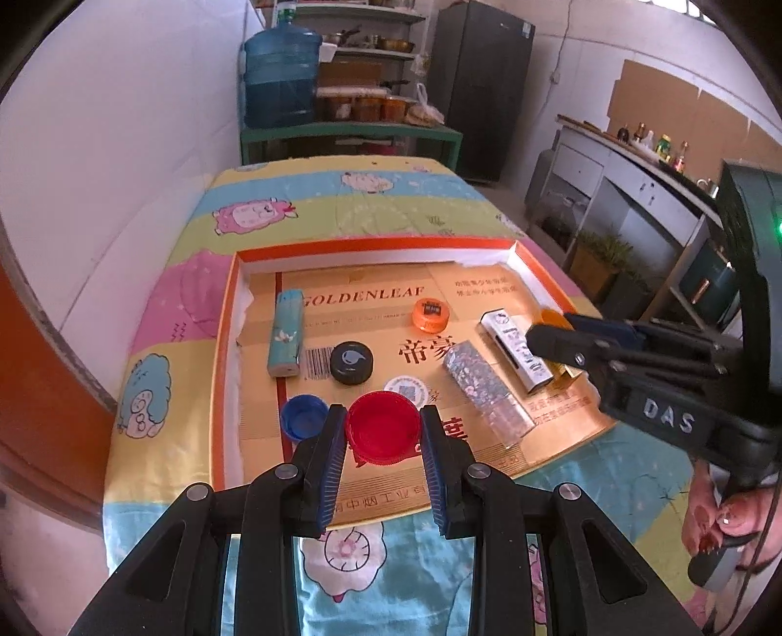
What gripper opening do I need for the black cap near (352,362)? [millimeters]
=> Roughly 29 millimeters.
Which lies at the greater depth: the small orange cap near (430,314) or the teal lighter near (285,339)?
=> The small orange cap.
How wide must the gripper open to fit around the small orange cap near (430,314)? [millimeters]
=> Roughly 29 millimeters.
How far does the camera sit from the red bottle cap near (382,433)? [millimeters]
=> Roughly 117 millimeters.
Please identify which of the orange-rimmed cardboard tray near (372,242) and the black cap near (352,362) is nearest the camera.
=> The black cap.
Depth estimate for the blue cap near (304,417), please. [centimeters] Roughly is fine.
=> Roughly 17 centimeters.
